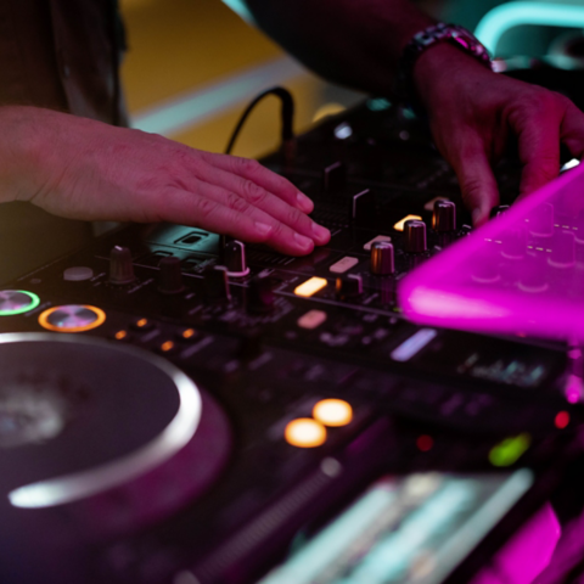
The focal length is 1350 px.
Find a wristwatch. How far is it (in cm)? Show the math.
Position in the image: (428, 43)
Opposite edges: (396, 83), (470, 32)
Apparent size = √((470 - 396)² + (83 - 32)²) = 90 px
True size ≈ 6.5 cm
Depth = focal length × true size / apparent size = 1350 × 6.5 / 90 = 97.5 cm
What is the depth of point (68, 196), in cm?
80.4
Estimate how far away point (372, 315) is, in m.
0.68
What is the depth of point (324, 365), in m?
0.64
